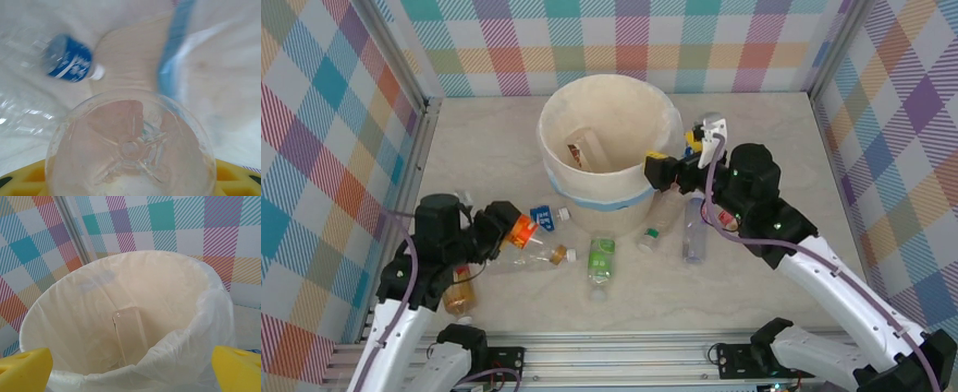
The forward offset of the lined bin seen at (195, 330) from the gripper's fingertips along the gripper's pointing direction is 4.5cm.
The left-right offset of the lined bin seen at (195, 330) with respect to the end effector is 5.8cm to the right.
